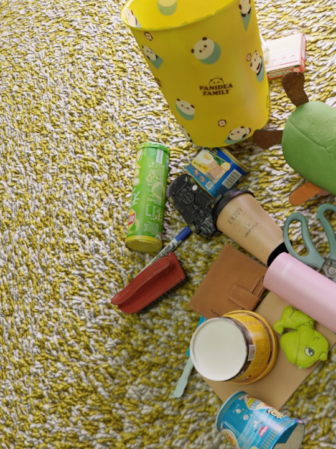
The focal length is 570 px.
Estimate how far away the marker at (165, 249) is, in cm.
110.2
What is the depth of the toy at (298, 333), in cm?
89.9
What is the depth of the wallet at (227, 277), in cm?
98.2
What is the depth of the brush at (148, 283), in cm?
105.8
